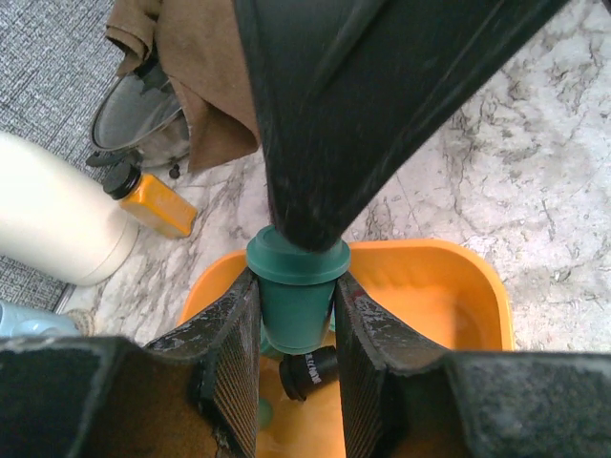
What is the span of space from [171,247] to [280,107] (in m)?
0.433

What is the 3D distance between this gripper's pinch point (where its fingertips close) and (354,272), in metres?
0.156

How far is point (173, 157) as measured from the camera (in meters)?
0.544

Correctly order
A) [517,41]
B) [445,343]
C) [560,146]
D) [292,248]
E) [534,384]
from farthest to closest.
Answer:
[560,146] > [445,343] > [292,248] > [517,41] > [534,384]

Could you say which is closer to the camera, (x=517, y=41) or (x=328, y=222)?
(x=517, y=41)

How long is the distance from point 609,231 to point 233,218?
352mm

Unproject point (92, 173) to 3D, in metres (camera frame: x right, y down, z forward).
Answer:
(-0.350, -0.094, 0.610)

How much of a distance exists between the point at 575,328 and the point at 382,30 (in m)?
0.255

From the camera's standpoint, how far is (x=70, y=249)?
0.452 metres

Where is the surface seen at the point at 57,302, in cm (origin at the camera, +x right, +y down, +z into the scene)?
(-37.2, 10.9, 55.7)

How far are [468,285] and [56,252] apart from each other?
454 mm

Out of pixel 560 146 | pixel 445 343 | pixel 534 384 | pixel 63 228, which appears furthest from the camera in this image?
pixel 63 228

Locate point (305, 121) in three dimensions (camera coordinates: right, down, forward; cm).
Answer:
(0.0, -2.2, 7.6)

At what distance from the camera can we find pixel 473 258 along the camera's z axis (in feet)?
0.734

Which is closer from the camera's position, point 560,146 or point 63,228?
point 560,146

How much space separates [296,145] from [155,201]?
0.382m

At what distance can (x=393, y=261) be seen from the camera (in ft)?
0.883

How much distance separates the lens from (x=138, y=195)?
0.408 meters

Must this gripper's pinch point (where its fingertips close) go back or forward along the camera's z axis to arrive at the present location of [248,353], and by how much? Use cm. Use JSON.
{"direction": "back", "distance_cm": 6.1}

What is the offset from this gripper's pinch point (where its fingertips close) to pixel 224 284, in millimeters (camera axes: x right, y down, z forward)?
(-66, 31, 187)

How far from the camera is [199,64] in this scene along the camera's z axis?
1.553 ft

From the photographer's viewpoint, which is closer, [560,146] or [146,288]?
[560,146]

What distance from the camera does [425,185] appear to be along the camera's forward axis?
0.347 meters

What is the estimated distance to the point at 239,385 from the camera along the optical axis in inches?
3.22

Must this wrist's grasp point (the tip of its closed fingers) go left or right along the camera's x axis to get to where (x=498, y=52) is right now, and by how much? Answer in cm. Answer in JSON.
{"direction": "right", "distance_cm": 4.0}

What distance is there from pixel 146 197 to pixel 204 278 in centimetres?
14.8

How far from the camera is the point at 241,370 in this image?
80 mm
